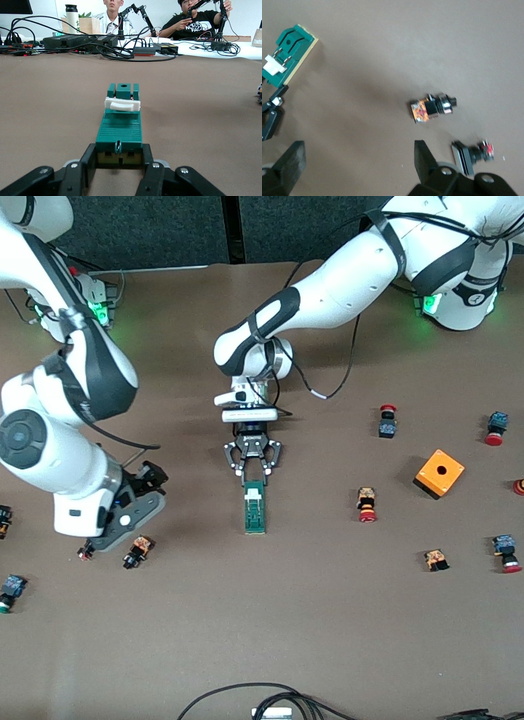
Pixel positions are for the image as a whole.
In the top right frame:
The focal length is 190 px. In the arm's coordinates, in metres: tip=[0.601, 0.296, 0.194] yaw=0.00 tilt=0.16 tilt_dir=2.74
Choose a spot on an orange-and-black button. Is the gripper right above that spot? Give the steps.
Orange-and-black button: at (432, 105)
Where the gripper would land: (381, 103)
Offset right in the picture ≈ 0.090 m
Offset up in the picture ≈ 0.002 m
Picture right, in the arm's axes = (cos(yaw), sin(yaw)) = (cos(0.00), sin(0.00)) = (1.000, 0.000)
Picture up, in the arm's axes = (-sin(yaw), cos(yaw)) = (0.000, 1.000)
Move = offset right × picture right + offset up × picture up = 0.090 × (1.000, 0.000) + 0.002 × (0.000, 1.000) = (0.090, 0.002) m
Target = tip + move = (0.601, 0.296) + (0.090, 0.002) = (0.691, 0.298) m
Length of the move = √(0.090² + 0.002²) = 0.090 m
Lined up (within 0.02 m)? 0.090 ≥ 0.02, so no
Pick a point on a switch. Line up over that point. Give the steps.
Switch: at (290, 52)
Where the gripper would land: (381, 103)
Offset right in the picture ≈ -0.155 m
Offset up in the picture ≈ 0.095 m
Picture right, in the arm's axes = (cos(yaw), sin(yaw)) = (cos(0.00), sin(0.00)) = (1.000, 0.000)
Picture up, in the arm's axes = (-sin(yaw), cos(yaw)) = (0.000, 1.000)
Move = offset right × picture right + offset up × picture up = -0.155 × (1.000, 0.000) + 0.095 × (0.000, 1.000) = (-0.155, 0.095) m
Target = tip + move = (0.601, 0.296) + (-0.155, 0.095) = (0.446, 0.391) m
Length of the move = √((-0.155)² + 0.095²) = 0.182 m
Lined up before the move (within 0.02 m)? 0.182 ≥ 0.02, so no
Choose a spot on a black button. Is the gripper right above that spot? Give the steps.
Black button: at (472, 154)
Where the gripper would land: (381, 103)
Offset right in the picture ≈ 0.160 m
Offset up in the picture ≈ -0.084 m
Picture right, in the arm's axes = (cos(yaw), sin(yaw)) = (cos(0.00), sin(0.00)) = (1.000, 0.000)
Picture up, in the arm's axes = (-sin(yaw), cos(yaw)) = (0.000, 1.000)
Move = offset right × picture right + offset up × picture up = 0.160 × (1.000, 0.000) + (-0.084) × (0.000, 1.000) = (0.160, -0.084) m
Target = tip + move = (0.601, 0.296) + (0.160, -0.084) = (0.761, 0.212) m
Length of the move = √(0.160² + (-0.084)²) = 0.181 m
Lined up (within 0.02 m)? 0.181 ≥ 0.02, so no
